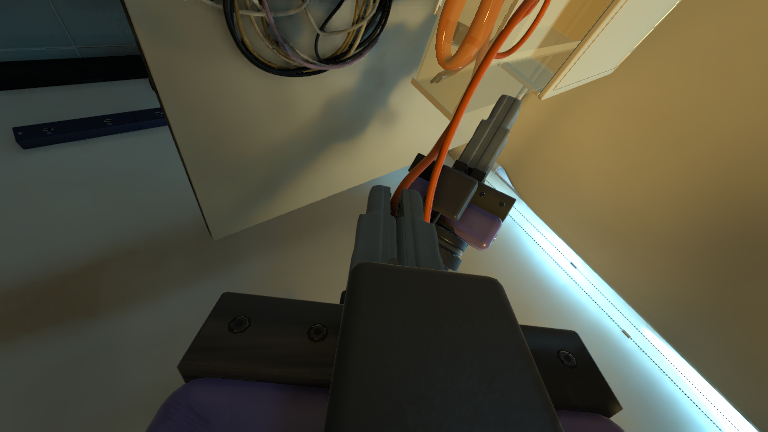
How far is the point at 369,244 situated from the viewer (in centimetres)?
10.8

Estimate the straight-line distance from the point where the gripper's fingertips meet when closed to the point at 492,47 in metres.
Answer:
0.122

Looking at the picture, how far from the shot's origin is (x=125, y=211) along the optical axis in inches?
22.68

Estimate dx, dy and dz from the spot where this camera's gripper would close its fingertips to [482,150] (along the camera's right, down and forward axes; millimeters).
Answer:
(85, -55, 97)

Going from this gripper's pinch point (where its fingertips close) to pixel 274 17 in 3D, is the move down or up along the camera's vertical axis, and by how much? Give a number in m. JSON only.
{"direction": "up", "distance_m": 0.179}

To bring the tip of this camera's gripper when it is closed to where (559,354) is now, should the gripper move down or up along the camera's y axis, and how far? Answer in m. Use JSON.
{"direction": "down", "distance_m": 0.038}

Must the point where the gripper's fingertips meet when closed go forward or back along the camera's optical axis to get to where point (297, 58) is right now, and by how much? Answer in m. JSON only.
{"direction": "forward", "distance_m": 0.128}

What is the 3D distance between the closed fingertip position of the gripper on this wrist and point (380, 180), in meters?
0.687

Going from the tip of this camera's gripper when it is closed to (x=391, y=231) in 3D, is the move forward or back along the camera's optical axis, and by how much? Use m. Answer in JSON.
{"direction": "back", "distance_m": 0.040}

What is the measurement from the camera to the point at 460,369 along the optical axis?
0.041 metres

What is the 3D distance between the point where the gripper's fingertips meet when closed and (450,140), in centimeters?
7.6

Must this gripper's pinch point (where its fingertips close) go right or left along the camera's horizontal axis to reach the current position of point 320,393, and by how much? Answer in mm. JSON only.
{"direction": "left", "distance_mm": 17}

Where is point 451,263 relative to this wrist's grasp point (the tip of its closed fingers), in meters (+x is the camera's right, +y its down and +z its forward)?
(0.053, 0.045, 0.083)

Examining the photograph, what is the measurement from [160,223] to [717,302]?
3.977 feet

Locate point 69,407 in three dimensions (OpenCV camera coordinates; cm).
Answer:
(-45.0, 27.4, 40.4)

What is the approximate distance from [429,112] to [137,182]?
2.124 feet

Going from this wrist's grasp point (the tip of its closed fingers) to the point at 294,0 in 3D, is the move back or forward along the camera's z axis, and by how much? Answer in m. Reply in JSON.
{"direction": "forward", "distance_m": 0.101}

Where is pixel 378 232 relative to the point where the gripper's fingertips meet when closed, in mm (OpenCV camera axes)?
(-7, 11, -44)

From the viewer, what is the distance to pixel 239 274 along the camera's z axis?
572 mm

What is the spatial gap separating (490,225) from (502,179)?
85.8 cm
